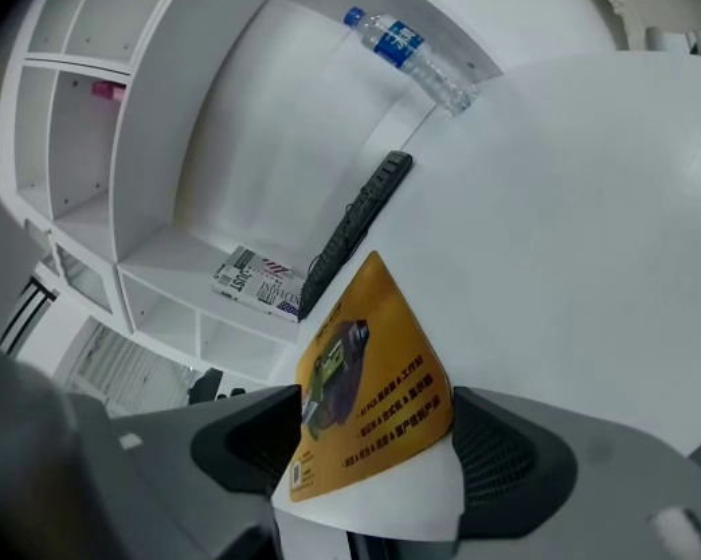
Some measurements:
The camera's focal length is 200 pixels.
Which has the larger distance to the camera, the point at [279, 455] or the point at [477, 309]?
The point at [477, 309] is further away.

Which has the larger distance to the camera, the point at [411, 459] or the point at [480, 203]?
The point at [480, 203] is further away.

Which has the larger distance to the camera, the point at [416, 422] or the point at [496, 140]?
The point at [496, 140] is further away.

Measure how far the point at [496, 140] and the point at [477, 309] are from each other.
Approximately 18.4 cm.

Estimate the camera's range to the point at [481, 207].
Estimated at 14.1 cm.

